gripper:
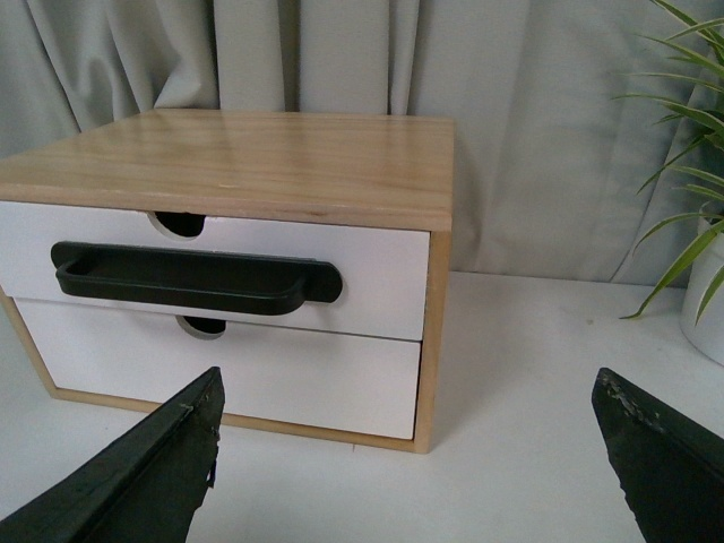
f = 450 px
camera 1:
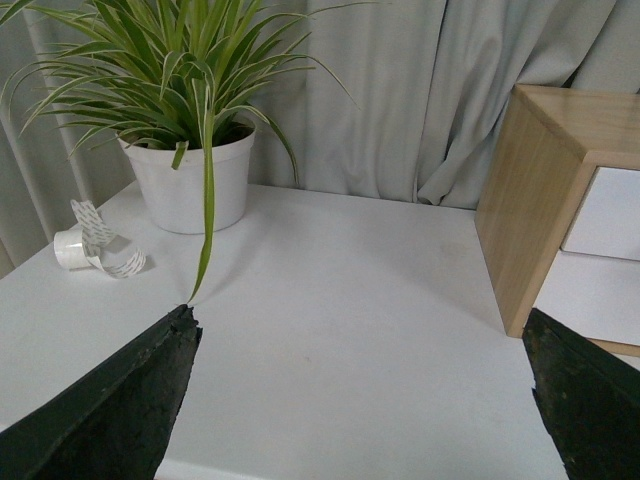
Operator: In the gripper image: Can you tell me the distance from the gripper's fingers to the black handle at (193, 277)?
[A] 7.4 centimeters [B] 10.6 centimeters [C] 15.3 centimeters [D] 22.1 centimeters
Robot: D
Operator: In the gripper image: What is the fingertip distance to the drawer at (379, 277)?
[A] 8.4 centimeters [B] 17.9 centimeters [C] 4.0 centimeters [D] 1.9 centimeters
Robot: B
